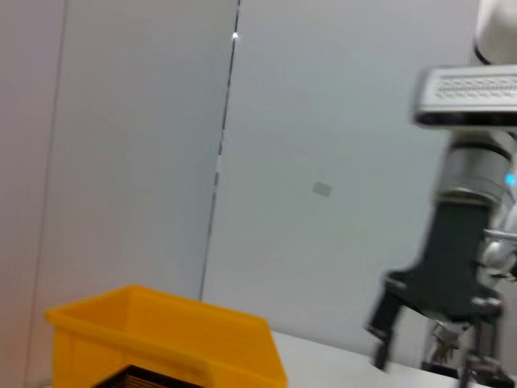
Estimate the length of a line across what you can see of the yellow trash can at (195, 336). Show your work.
Actual size ≈ 21.9 cm
Edges: (55, 336), (271, 336)
Size in pixels = 271 - 55 = 216 px
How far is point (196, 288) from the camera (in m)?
0.906
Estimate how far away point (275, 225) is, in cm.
86.9
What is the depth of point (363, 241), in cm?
82.4
